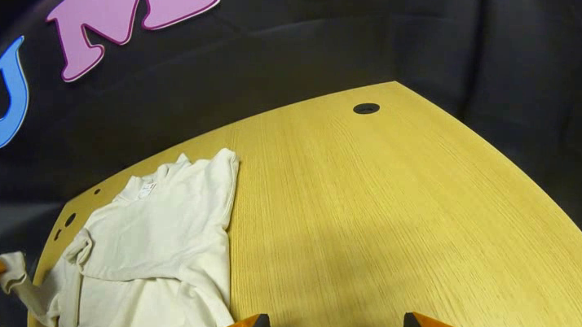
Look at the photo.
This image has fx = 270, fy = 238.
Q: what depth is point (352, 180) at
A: 35.1 cm.
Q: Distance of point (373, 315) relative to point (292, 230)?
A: 15.1 cm.
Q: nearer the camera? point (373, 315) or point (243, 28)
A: Point (373, 315).
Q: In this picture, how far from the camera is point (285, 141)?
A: 49.7 cm.
